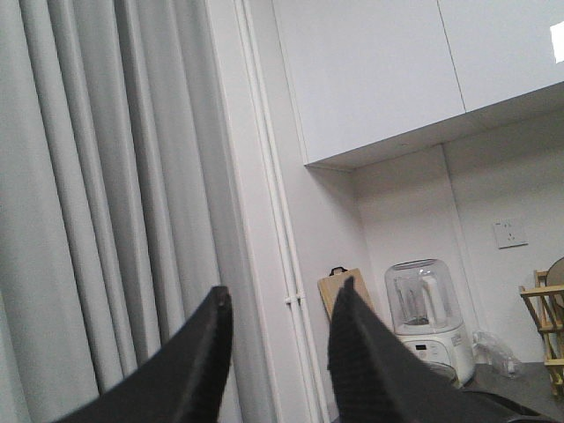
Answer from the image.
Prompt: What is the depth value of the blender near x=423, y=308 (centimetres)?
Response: Maybe 128.4 cm.

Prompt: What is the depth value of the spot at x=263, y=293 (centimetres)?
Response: Maybe 104.8 cm.

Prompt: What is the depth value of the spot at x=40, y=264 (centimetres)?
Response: Maybe 65.3 cm.

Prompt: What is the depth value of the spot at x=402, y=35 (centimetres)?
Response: Maybe 121.2 cm.

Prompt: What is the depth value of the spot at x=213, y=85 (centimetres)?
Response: Maybe 108.7 cm.

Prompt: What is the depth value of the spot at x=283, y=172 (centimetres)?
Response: Maybe 123.4 cm.

